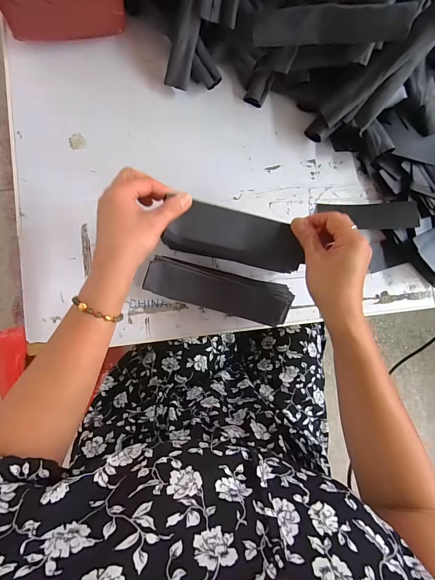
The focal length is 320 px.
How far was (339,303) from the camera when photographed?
329 millimetres

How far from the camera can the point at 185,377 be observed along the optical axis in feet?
1.699

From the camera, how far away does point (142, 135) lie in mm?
481

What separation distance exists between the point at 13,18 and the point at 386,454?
693 millimetres

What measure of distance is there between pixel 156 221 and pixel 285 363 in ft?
1.169

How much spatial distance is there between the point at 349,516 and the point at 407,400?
128.7 centimetres

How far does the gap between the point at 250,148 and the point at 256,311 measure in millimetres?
258

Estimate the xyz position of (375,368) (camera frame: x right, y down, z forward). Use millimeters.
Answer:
(168, 83, 336)

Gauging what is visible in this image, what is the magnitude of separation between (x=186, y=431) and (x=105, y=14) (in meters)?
0.545

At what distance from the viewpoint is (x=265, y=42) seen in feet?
1.385

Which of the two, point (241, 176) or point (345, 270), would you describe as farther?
point (241, 176)

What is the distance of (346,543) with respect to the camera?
22.5 cm

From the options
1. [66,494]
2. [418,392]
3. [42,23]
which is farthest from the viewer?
[418,392]

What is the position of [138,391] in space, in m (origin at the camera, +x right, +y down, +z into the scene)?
(-0.127, 0.162, 0.507)

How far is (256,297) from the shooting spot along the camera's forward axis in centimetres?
43.0

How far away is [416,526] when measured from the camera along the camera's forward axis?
0.313m

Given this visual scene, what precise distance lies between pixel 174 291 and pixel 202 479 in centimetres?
23.2

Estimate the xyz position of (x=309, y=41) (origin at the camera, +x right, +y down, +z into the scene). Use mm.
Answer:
(120, -325, 415)

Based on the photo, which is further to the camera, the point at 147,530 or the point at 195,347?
the point at 195,347

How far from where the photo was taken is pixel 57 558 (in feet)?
0.646

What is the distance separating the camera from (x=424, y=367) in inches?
52.22

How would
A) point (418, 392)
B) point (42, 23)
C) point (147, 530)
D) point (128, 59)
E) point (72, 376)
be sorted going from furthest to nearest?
1. point (418, 392)
2. point (128, 59)
3. point (42, 23)
4. point (72, 376)
5. point (147, 530)

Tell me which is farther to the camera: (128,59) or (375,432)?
(128,59)
